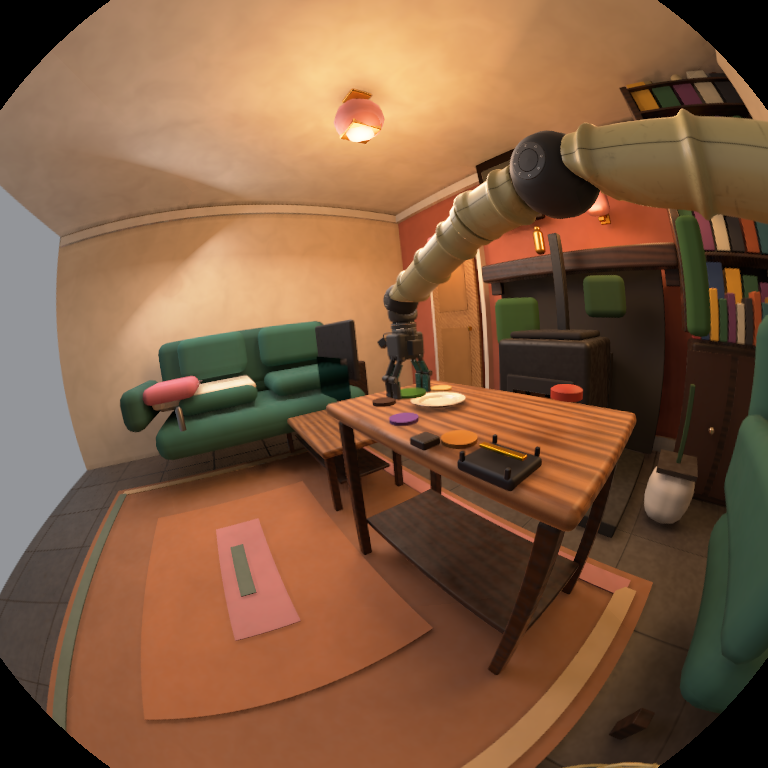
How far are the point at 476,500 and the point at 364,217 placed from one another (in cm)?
392.6

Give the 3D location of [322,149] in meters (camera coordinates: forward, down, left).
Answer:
(2.045, -2.267, 0.594)

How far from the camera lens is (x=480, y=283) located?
298.6 cm

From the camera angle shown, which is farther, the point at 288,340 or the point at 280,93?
the point at 288,340

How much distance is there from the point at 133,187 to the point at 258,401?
2689 millimetres

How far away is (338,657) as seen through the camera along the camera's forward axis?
67.5cm

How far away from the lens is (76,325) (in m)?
1.869

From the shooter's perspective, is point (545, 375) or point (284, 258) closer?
point (545, 375)

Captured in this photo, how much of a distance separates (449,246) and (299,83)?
6.870ft

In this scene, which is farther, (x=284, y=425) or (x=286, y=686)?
(x=284, y=425)

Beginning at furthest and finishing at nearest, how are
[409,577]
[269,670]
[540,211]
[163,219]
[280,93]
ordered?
[163,219]
[280,93]
[409,577]
[269,670]
[540,211]

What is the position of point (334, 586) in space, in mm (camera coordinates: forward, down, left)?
(1045, 915, 224)

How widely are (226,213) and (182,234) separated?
60.8cm

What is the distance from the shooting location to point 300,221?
3279mm

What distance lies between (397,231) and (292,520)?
4.237m

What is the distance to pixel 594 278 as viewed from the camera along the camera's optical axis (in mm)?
1479

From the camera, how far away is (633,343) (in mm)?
1588

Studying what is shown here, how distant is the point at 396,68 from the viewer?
41.64 inches

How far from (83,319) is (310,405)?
10.125 ft

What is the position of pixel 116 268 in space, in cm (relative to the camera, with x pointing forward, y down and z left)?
(208.2, -136.0, 315.0)

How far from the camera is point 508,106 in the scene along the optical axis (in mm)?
1371

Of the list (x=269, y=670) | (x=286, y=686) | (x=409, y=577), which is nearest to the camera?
(x=286, y=686)

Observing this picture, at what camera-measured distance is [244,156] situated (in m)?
1.853
